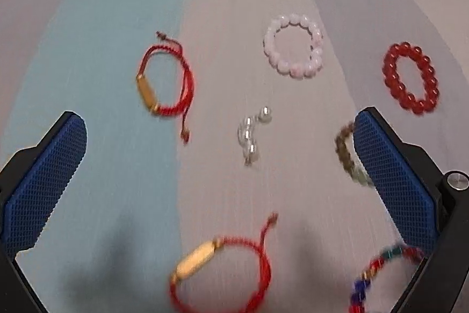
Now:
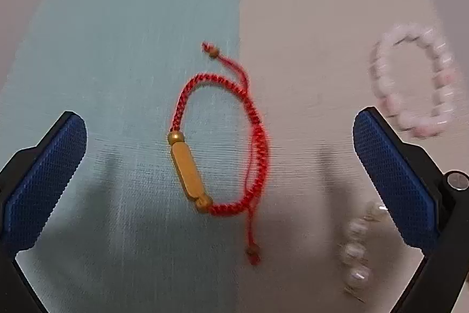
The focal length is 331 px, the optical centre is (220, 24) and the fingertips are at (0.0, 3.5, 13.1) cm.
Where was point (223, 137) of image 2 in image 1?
[167, 77]
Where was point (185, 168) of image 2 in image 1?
[145, 91]
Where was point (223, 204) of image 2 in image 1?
[168, 107]
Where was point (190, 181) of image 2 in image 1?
[148, 97]
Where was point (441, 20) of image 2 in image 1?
[319, 10]
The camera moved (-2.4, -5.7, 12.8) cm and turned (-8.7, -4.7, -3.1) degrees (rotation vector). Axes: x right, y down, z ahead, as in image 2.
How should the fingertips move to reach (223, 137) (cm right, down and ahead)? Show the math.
Same point in image 1: (167, 77)
Lens distortion: small
Corrected for the turn = (167, 77) rotated by (8.7, 4.7, 3.1) degrees = (194, 24)
Shift in y = 24 − 137 = -113 px
Pixels from centre = 24 − 24 = 0 px
Depth = (focal length × move down − pixels from centre × move ahead) ÷ shift = (331 × (-5.7) − 0 × 12.8) ÷ (-113) = (-1886.7 − 0) ÷ (-113) = -1886.7 ÷ (-113) = 16.7 cm
Right of the camera ≈ 0.2 cm
Down from the camera ≈ 5.9 cm
From the fingertips = (right, down, depth) − fingertips = (0.2, 5.9, 16.7) − (0.0, 3.5, 13.1) = (0.2, 2.4, 3.6) cm
Between the fingers? no
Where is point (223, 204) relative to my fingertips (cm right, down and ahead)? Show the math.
Same point in image 1: (168, 107)
Lens distortion: too large to triangulate
Depth ≈ 13.7 cm
Right of the camera ≈ 0.2 cm
Down from the camera ≈ 8.3 cm
From the fingertips = (right, down, depth) − fingertips = (0.2, 8.3, 13.7) − (0.0, 3.5, 13.1) = (0.2, 4.8, 0.6) cm
Between the fingers? no
